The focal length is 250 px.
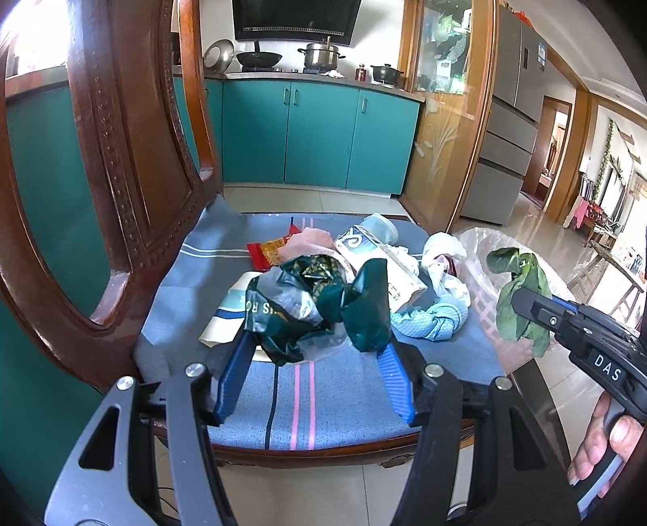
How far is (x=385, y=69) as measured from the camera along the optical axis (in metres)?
1.392

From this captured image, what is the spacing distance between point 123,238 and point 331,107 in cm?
147.8

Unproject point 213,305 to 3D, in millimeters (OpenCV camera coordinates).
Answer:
(-120, 53, 279)

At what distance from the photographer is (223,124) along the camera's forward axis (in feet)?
4.278

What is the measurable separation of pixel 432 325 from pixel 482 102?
1123 mm

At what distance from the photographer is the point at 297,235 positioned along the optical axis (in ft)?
1.020

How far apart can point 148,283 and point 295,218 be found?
0.287 metres

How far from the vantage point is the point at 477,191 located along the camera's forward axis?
148.4cm

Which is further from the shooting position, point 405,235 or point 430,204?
point 430,204

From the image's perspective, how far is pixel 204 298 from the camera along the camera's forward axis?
0.284m

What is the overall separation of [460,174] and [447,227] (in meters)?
0.284

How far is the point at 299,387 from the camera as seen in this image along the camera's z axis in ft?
0.691

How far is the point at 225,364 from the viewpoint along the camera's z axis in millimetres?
79

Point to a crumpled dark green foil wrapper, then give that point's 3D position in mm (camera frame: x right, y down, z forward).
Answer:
[319,303], at (3, 18, 106)

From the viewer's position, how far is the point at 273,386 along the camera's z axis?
0.209 meters

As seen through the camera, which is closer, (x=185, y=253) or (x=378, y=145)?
(x=185, y=253)

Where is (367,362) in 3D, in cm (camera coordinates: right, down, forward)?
(5.6, 10.3, 23.5)

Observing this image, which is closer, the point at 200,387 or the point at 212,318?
the point at 200,387
